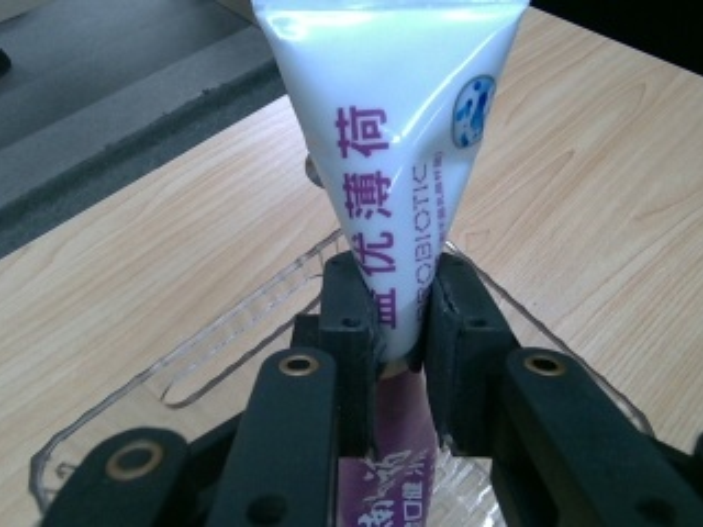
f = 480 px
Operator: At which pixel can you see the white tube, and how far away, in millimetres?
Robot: (396,165), 77 mm
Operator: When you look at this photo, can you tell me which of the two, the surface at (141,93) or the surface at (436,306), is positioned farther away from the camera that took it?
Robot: The surface at (141,93).
